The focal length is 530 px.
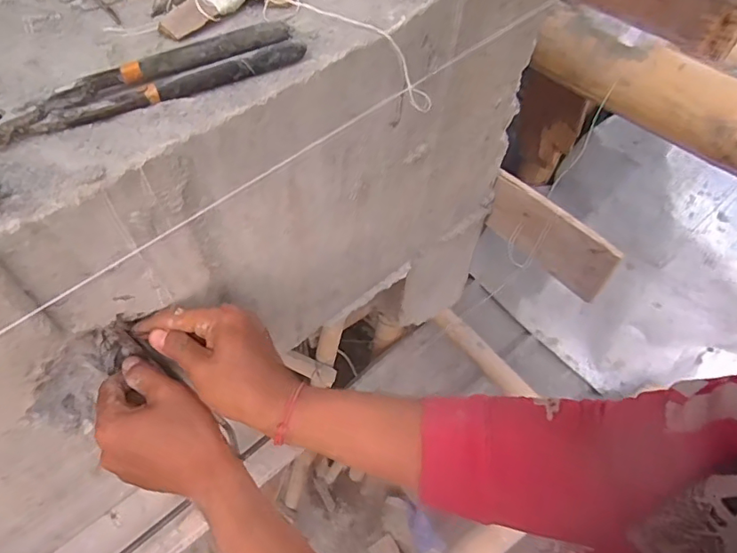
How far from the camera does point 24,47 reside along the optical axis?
0.382 m

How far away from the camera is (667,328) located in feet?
4.773

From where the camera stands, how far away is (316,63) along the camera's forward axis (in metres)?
0.384

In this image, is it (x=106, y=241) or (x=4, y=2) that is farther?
(x=4, y=2)

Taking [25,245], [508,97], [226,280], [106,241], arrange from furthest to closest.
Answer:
[508,97]
[226,280]
[106,241]
[25,245]

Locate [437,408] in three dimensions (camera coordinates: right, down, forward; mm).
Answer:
(48, 96, 388)

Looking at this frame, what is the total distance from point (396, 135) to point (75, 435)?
39.3 centimetres

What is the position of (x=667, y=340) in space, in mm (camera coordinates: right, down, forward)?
(759, 168, 1470)

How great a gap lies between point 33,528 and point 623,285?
4.606ft

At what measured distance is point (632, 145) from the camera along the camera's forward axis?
57.06 inches

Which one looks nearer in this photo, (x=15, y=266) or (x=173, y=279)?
(x=15, y=266)

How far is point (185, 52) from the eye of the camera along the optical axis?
0.361m

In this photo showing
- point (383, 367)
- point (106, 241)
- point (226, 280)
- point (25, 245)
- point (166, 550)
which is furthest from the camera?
point (383, 367)

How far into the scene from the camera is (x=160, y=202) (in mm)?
349

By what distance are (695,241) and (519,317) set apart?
50.6 cm

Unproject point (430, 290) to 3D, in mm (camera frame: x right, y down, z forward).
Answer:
(101, 24, 912)

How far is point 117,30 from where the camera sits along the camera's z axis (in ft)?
1.298

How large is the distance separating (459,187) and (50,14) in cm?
47.4

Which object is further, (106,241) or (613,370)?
(613,370)

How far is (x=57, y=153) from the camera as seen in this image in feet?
1.051

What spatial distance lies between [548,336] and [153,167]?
1458 mm

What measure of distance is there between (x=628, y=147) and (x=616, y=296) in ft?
1.257

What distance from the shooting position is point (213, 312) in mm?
409
